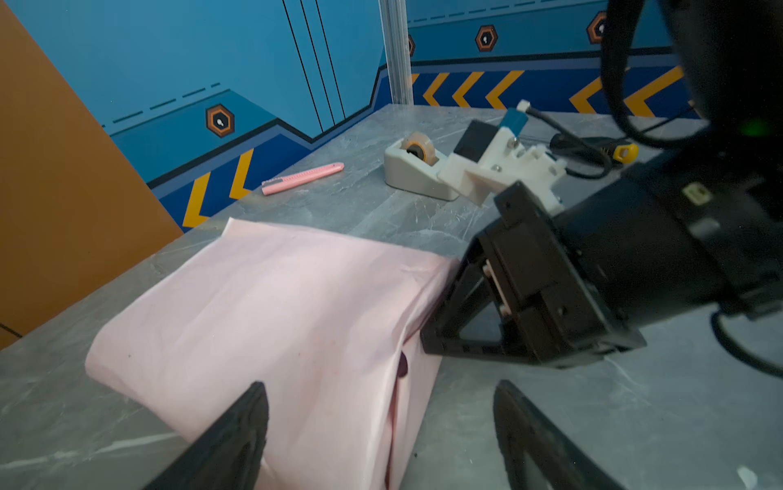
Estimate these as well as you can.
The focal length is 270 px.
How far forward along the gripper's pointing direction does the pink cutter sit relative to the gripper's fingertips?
0.401 metres
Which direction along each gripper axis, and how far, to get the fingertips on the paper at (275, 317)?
left by 0.064 metres, down by 0.030 metres and forward by 0.072 metres
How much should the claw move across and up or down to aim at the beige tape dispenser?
right by 0.052 metres and up by 0.001 metres
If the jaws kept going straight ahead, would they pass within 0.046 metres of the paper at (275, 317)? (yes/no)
no
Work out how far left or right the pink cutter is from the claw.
left by 0.128 metres
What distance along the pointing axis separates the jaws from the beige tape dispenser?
0.306 metres
